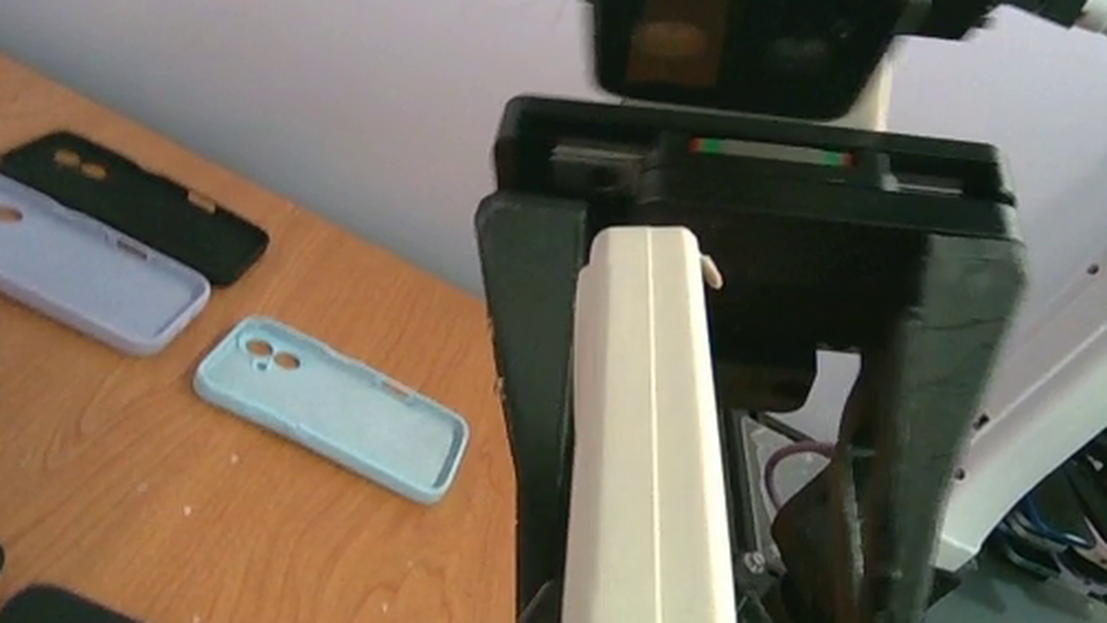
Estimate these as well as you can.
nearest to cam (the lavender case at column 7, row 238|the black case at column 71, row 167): the lavender case
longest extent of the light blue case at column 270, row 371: 15 cm
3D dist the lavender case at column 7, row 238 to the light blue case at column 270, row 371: 16 cm
